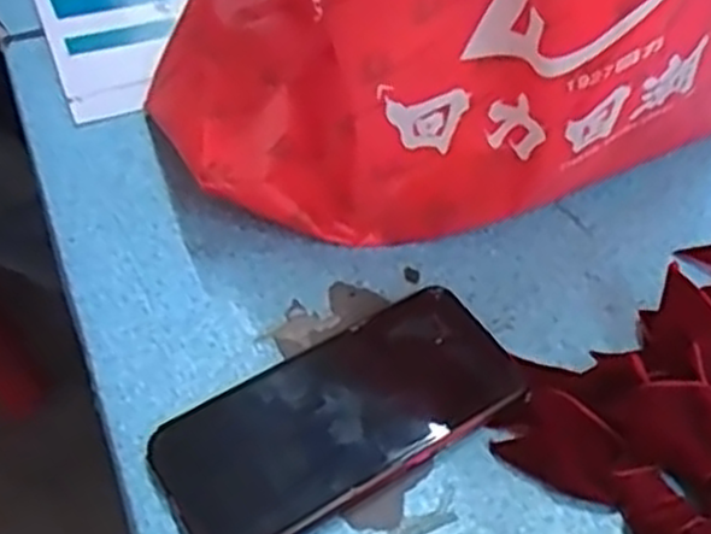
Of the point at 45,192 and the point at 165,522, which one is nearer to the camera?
the point at 165,522

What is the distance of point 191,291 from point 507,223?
169 millimetres

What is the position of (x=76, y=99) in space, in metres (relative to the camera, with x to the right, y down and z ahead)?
(-0.166, -0.100, 0.567)

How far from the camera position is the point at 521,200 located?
454mm

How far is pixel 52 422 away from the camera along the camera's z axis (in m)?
1.246

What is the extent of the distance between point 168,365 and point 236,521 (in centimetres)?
9.4

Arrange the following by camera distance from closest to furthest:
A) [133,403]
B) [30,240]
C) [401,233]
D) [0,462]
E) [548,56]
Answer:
[548,56] → [133,403] → [401,233] → [30,240] → [0,462]

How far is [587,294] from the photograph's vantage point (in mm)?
462

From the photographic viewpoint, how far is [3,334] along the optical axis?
1138 millimetres

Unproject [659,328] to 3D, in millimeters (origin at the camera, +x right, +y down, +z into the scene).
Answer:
(140, 28, 419)

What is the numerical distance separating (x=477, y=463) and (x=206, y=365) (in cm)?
13.5

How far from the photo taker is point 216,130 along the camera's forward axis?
0.463m

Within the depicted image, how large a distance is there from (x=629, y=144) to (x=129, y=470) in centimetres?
28.4

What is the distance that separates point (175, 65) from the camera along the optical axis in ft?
1.778

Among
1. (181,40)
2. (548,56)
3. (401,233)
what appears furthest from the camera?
(181,40)

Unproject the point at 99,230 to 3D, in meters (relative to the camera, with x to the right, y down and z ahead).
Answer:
(-0.134, -0.019, 0.500)

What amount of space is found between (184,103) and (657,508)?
316 mm

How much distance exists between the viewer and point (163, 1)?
0.639 metres

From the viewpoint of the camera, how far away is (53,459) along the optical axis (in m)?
1.276

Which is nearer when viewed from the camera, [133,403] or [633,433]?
[633,433]

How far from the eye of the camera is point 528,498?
1.278 feet

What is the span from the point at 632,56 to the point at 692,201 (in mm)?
149

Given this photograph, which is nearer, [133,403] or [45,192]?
[133,403]
